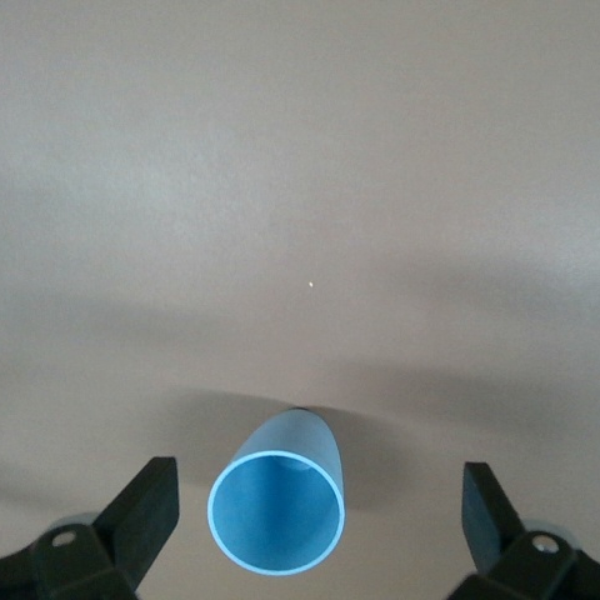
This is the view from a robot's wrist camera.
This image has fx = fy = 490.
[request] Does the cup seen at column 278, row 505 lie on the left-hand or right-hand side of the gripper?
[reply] It's left for the cup seen at column 278, row 505.
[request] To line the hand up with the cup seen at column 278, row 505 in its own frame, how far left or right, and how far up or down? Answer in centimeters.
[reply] It's 4.2cm left and 9.6cm down.
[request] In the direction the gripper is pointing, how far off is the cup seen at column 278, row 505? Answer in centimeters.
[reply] I'd say 17.2cm.
